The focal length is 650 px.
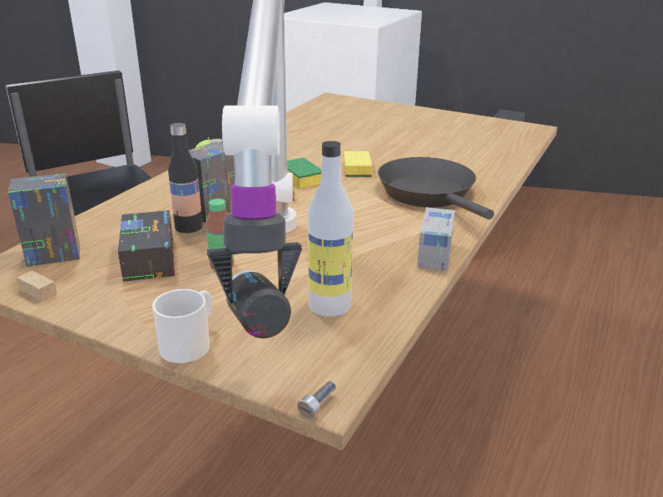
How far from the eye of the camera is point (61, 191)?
122.6 cm

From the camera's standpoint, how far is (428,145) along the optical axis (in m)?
1.913

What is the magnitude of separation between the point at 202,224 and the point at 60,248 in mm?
301

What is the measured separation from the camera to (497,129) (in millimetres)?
2048

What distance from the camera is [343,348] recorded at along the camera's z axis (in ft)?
3.451

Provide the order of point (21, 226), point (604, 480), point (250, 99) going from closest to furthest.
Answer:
point (250, 99)
point (21, 226)
point (604, 480)

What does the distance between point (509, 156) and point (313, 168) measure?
22.91 inches

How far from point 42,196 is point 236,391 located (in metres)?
0.568

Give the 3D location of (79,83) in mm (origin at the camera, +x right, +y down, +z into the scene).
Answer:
(-961, -630, 2481)

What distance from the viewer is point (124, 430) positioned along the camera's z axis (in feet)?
6.610

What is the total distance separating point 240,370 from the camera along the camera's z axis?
3.287 feet

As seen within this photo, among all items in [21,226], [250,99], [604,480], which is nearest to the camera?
[250,99]

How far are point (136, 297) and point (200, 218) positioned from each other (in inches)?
11.32

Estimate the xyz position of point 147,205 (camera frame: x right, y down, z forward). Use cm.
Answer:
(-43.1, -10.0, 152.5)

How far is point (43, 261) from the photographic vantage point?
1.277m

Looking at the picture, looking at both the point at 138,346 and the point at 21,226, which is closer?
the point at 138,346

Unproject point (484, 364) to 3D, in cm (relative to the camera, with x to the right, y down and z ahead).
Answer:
(54.5, 41.3, 231.6)

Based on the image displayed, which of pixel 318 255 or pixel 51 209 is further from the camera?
pixel 51 209

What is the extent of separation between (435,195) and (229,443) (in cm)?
101.9

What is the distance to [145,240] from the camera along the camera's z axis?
1.232 meters

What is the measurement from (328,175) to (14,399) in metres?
1.632

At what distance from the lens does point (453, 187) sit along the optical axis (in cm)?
162.7
